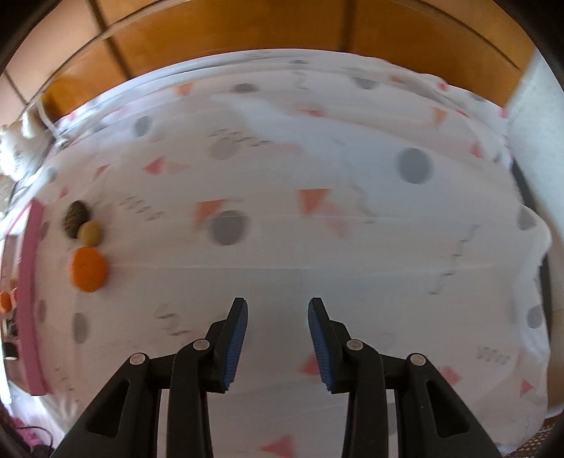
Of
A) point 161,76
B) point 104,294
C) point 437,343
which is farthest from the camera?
point 161,76

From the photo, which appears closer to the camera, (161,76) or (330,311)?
(330,311)

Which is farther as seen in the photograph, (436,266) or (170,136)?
(170,136)

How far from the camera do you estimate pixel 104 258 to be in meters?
0.150

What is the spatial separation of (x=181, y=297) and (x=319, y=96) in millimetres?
234

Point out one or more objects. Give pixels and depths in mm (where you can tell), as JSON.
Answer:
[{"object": "tangerine", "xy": [88, 269]}, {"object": "small yellowish fruit", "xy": [91, 233], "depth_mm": 153}, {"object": "tablecloth", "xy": [352, 246], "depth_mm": 151}, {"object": "dark fruit", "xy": [75, 218]}]

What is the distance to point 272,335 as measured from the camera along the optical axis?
135 millimetres

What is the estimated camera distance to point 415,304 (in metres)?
0.134

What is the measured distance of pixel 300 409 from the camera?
0.115 meters

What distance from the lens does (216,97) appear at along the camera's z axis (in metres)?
0.197

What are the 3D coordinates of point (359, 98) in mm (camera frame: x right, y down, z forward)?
(88, -159, 182)

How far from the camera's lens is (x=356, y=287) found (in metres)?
0.142

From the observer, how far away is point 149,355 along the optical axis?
0.130m

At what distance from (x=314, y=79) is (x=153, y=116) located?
0.651 feet

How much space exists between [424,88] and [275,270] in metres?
0.328

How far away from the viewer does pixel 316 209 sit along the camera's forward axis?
0.535ft

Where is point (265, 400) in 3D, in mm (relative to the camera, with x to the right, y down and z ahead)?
(-8, 104, 118)

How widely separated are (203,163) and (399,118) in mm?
217
